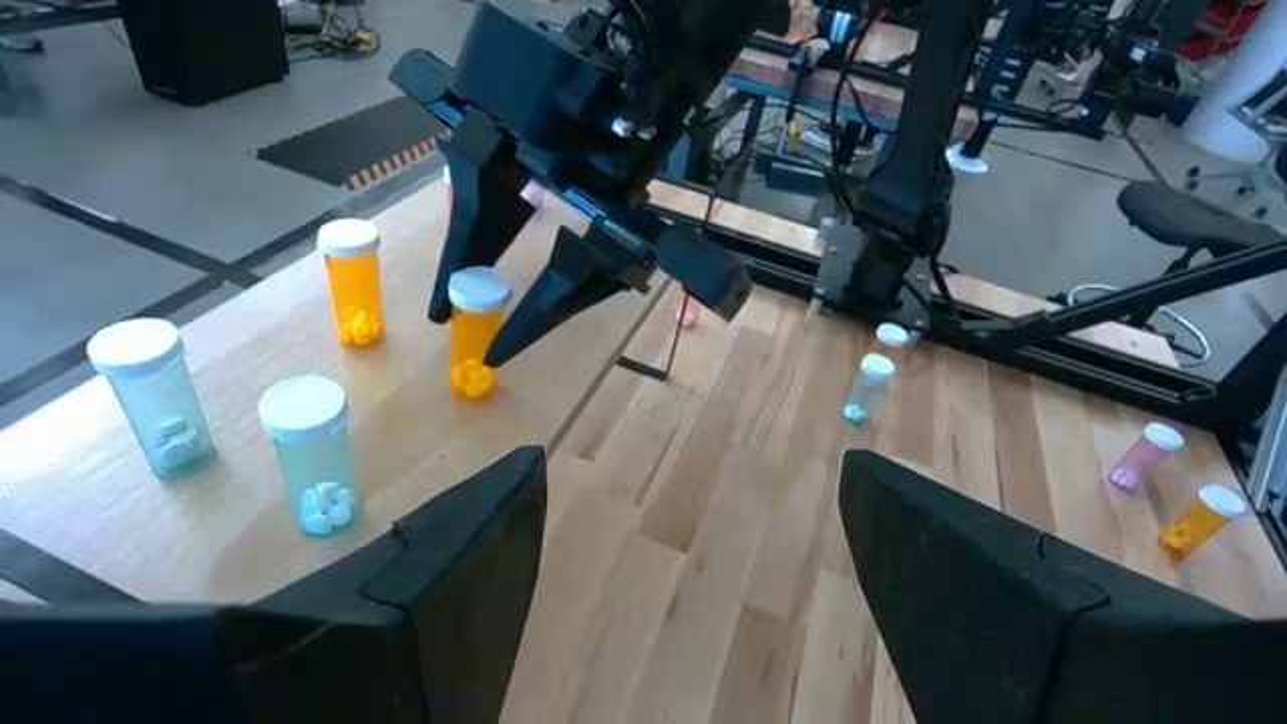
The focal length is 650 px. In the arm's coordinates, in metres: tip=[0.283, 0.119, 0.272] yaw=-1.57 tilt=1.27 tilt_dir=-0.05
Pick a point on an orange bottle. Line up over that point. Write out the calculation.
Orange bottle: at (350, 234)
Going straight down, the gripper lands: below the image
Gap right in the image ≈ -0.140 m
Gap up in the image ≈ 0.204 m
Image right, in the arm's axes = (cos(yaw), sin(yaw)) = (cos(-1.57), sin(-1.57)) = (0.001, -1.000)
Image up, in the arm's axes = (-sin(yaw), cos(yaw)) = (1.000, 0.001)
Move = gap right * image right + gap up * image up = -0.140 * (0.001, -1.000) + 0.204 * (1.000, 0.001) = (0.204, 0.140) m
New position = tip + move = (0.283, 0.119) + (0.204, 0.140) = (0.487, 0.259) m
Distance to move = sqrt(0.204^2 + 0.140^2) = 0.247 m
Lined up before moving (within 0.02 m)? 0.247 >= 0.02, so no
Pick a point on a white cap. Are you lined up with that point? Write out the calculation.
White cap: at (135, 348)
Going straight down, the gripper lands: below the image
Gap right in the image ≈ -0.181 m
Gap up in the image ≈ 0.110 m
Image right, in the arm's axes = (cos(yaw), sin(yaw)) = (cos(-1.57), sin(-1.57)) = (0.001, -1.000)
Image up, in the arm's axes = (-sin(yaw), cos(yaw)) = (1.000, 0.001)
Move = gap right * image right + gap up * image up = -0.181 * (0.001, -1.000) + 0.110 * (1.000, 0.001) = (0.110, 0.181) m
New position = tip + move = (0.283, 0.119) + (0.110, 0.181) = (0.393, 0.300) m
Distance to move = sqrt(0.110^2 + 0.181^2) = 0.212 m
Lined up (within 0.02 m)? 0.212 >= 0.02, so no
